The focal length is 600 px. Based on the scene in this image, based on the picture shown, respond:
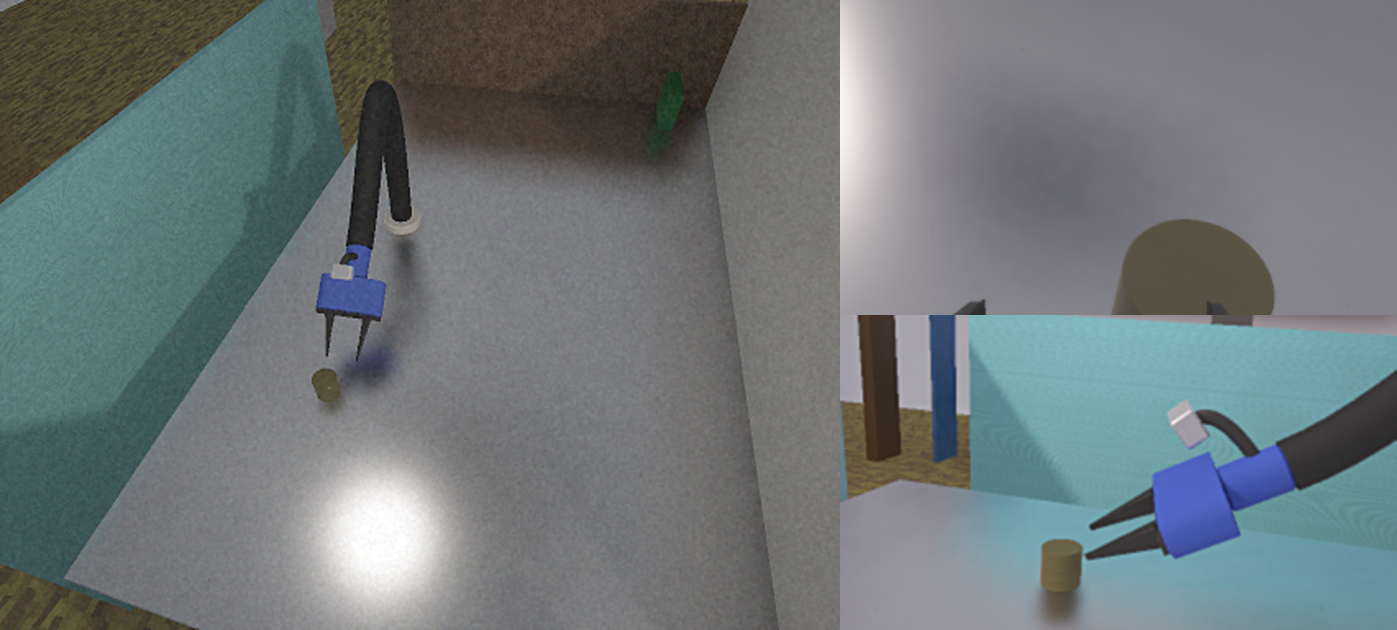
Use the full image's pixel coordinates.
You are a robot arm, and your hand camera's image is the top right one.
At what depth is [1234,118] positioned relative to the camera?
29.9 cm

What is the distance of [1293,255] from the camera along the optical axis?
238mm

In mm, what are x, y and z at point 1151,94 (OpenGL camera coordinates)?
(17, 32, -304)

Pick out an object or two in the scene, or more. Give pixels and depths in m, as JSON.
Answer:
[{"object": "cylinder", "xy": [1174, 313], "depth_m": 0.162}]

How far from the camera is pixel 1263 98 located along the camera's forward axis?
31.6 cm

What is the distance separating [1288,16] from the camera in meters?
0.39

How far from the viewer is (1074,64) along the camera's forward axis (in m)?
0.31

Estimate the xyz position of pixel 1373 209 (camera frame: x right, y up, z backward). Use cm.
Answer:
(11.5, -2.4, -26.4)

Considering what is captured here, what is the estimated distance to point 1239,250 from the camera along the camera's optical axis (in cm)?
18.1

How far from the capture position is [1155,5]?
374 millimetres

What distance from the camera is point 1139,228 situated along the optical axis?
238mm
